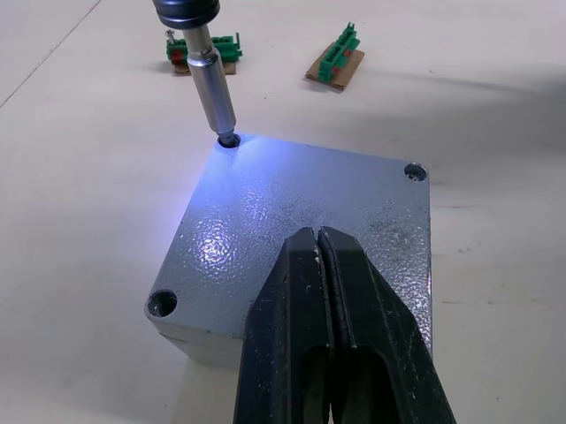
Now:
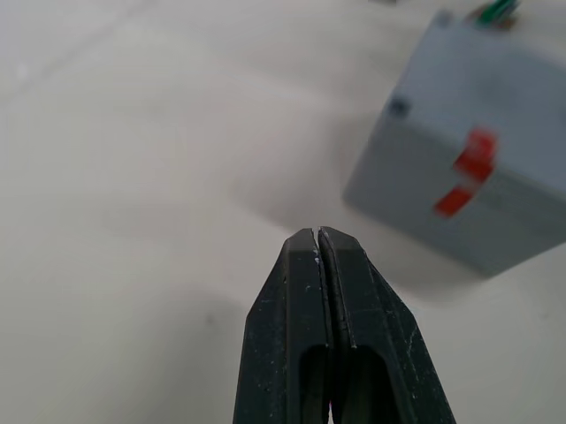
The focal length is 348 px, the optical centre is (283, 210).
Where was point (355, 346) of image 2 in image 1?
on the gripper
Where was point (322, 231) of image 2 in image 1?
on the gripper
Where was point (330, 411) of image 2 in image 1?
on the gripper
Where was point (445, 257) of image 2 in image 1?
hidden
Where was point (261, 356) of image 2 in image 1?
on the gripper
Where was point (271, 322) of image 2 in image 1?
on the gripper
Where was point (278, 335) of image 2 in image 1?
on the gripper
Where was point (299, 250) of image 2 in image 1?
on the gripper
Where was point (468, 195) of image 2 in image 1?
hidden
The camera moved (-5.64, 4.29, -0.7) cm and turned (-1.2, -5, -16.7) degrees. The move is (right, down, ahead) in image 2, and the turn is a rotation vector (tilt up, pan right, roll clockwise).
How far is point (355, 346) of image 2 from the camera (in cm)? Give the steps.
Match in image 1: it moves with the camera, so can't triangulate
Estimated depth ≈ 5.6 cm
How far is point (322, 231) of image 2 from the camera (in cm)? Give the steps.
Match in image 1: it moves with the camera, so can't triangulate
Estimated depth ≈ 8.5 cm
